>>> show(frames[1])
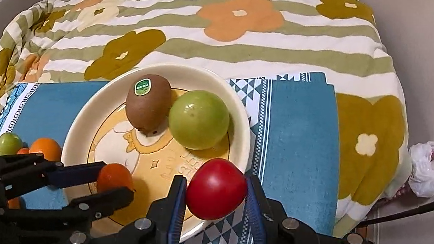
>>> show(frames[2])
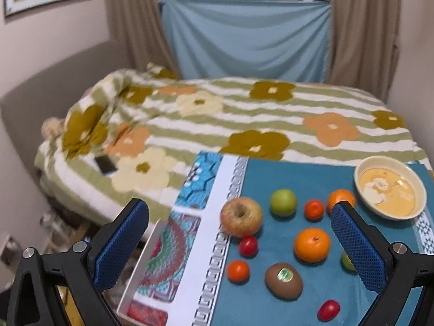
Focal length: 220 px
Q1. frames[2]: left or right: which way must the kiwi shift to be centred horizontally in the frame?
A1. Left

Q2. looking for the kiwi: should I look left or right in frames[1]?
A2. Left

